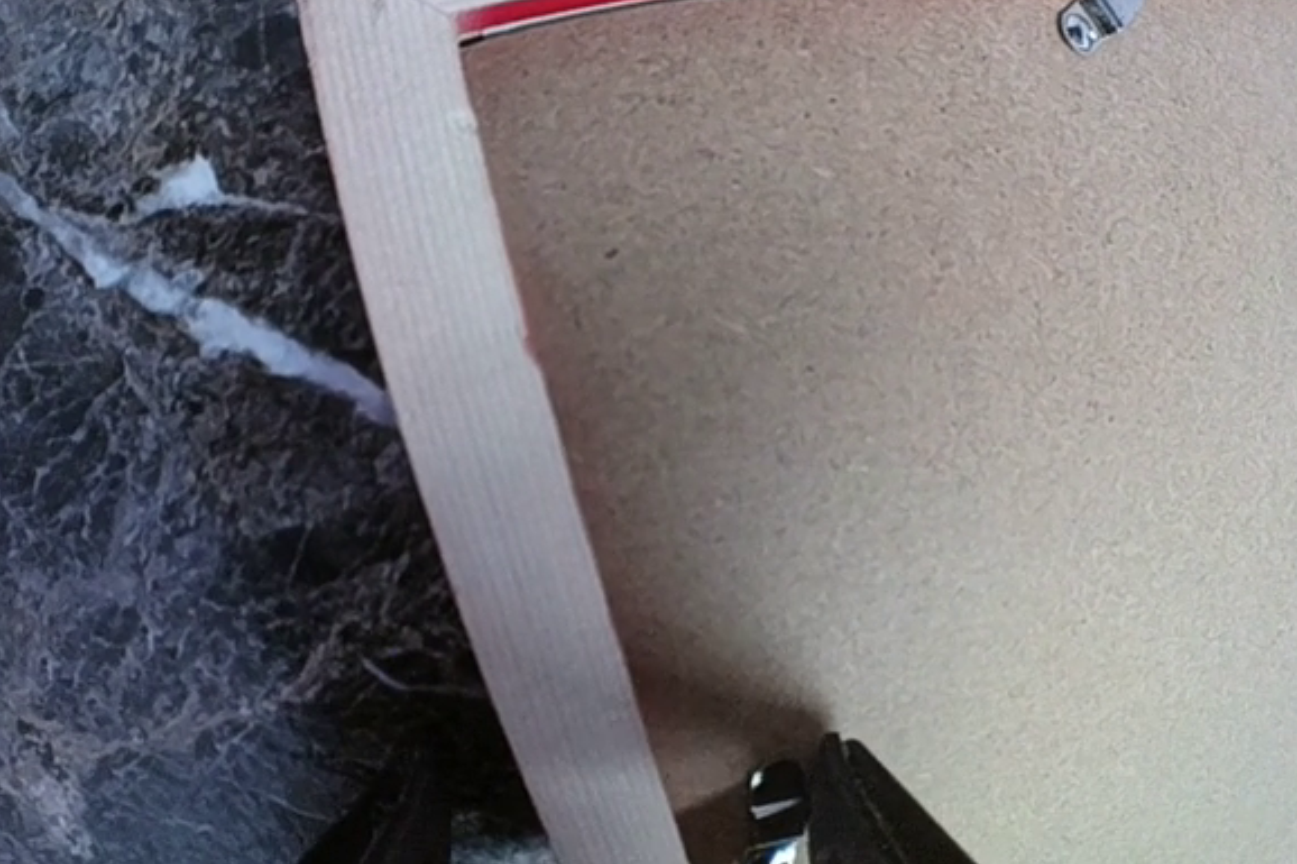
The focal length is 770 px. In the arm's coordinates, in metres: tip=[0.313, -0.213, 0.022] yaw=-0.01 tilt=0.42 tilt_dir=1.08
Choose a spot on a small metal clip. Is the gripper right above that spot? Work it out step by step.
Small metal clip: at (1107, 10)
Going straight down, the gripper lands at: (629, 785)
Gap right in the image ≈ 0.077 m
Gap up in the image ≈ 0.110 m
Image right, in the arm's axes = (cos(yaw), sin(yaw)) = (cos(-0.01), sin(-0.01)) = (1.000, -0.010)
Image up, in the arm's axes = (-sin(yaw), cos(yaw)) = (0.010, 1.000)
Move = gap right × image right + gap up × image up = 0.077 × (1.000, -0.010) + 0.110 × (0.010, 1.000) = (0.078, 0.109) m
Target = tip + move = (0.313, -0.213) + (0.078, 0.109) = (0.391, -0.104) m
Length of the move = √(0.078² + 0.109²) = 0.134 m
Lined up (within 0.02 m)? 0.134 ≥ 0.02, so no
